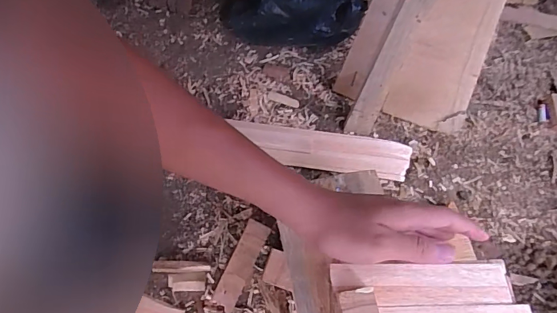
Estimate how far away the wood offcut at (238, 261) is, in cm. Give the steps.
Edge pixels: (263, 225), (223, 309)
Actual span ~ 11.7 cm
Apparent span = sqrt((263 - 223)**2 + (309 - 225)**2) = 93 px
Focal length ~ 400 px
Depth = focal length * actual span / apparent span = 400 * 11.7 / 93 = 50.3 cm
